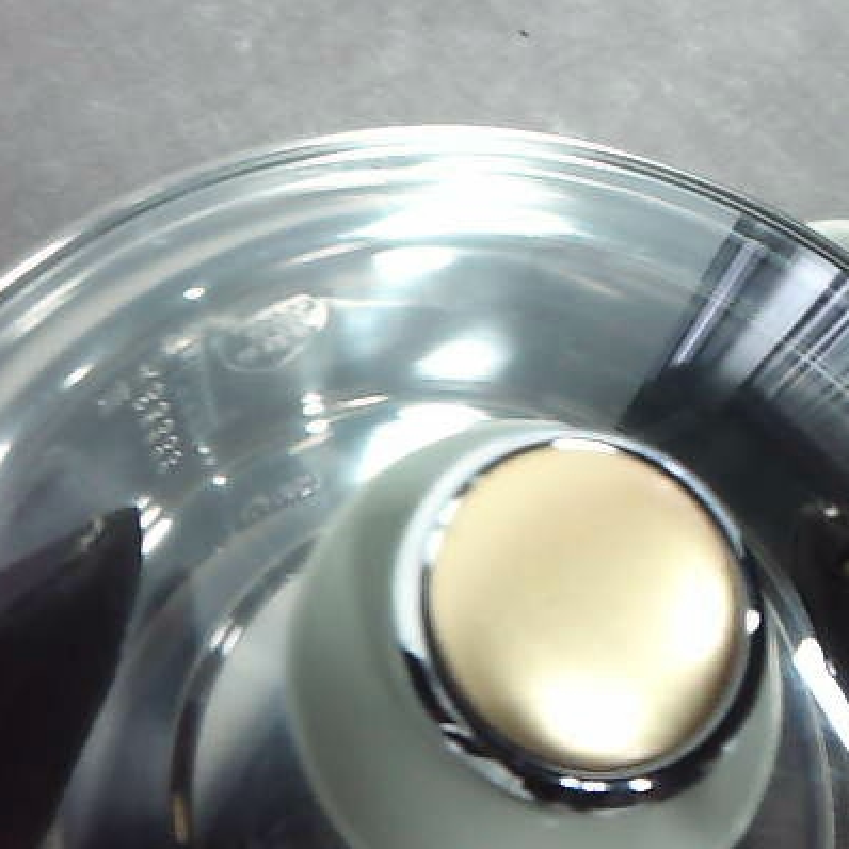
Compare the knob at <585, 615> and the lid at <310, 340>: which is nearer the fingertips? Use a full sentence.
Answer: Given the knob at <585, 615> and the lid at <310, 340>, the closer one to the gripper is the knob.
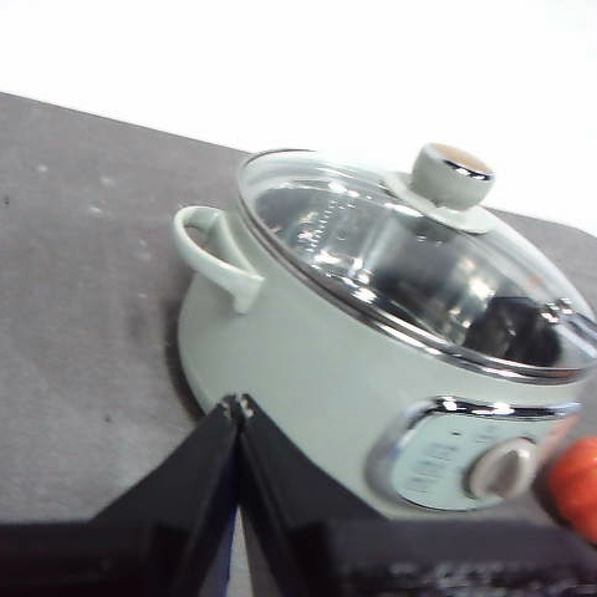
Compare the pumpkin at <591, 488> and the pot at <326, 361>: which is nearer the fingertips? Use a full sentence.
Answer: Given the pumpkin at <591, 488> and the pot at <326, 361>, the closer one to the gripper is the pot.
